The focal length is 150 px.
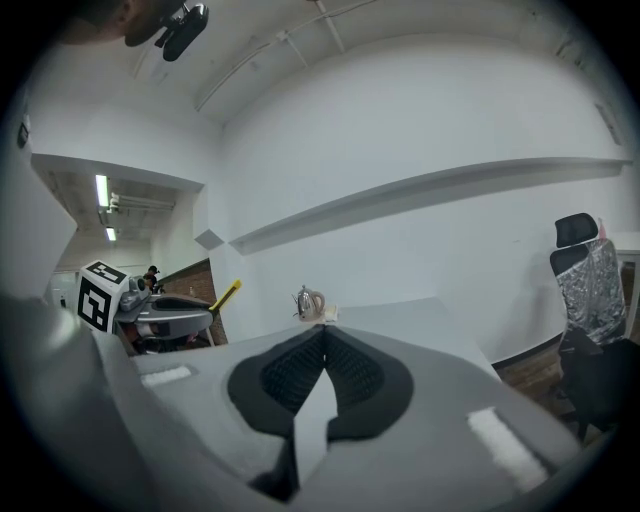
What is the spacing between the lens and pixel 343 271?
0.993 m

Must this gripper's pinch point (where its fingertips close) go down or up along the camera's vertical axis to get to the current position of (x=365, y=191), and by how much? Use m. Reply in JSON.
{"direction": "up", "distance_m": 0.392}

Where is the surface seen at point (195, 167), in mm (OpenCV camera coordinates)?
(-1235, -811, 1054)

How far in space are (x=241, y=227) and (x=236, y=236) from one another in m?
0.103

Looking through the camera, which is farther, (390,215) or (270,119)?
(270,119)

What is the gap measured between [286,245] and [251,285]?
0.580m

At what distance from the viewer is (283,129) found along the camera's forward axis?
0.959m

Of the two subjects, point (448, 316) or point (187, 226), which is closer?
point (448, 316)

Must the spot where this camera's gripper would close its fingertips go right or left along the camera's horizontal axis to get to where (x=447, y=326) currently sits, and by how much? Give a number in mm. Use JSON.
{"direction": "right", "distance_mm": 490}

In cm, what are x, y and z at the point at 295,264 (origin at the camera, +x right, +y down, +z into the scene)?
(-23.2, 8.7, 113.4)

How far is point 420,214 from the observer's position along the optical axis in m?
0.790

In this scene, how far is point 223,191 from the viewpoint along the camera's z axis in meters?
1.249

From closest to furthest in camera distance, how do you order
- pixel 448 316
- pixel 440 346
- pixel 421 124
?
pixel 440 346 → pixel 448 316 → pixel 421 124

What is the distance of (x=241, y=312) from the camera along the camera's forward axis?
1.228m

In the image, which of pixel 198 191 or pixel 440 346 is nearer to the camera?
pixel 440 346

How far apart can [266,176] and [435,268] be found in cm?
130.1

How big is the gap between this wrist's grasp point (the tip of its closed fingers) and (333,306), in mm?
859

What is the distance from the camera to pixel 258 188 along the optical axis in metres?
1.060

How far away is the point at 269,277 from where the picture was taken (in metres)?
1.248

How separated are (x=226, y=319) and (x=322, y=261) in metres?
1.175

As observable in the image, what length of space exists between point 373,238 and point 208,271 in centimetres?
205.0

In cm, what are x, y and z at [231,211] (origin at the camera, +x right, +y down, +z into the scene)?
(-84.3, -37.2, 119.9)

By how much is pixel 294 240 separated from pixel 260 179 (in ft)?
1.804

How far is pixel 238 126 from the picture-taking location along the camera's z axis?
3.900 ft

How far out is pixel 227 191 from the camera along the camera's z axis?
4.006 feet

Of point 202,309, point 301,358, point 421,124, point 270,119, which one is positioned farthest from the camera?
point 270,119

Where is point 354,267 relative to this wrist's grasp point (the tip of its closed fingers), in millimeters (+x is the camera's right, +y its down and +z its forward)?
(191, 40, 857)
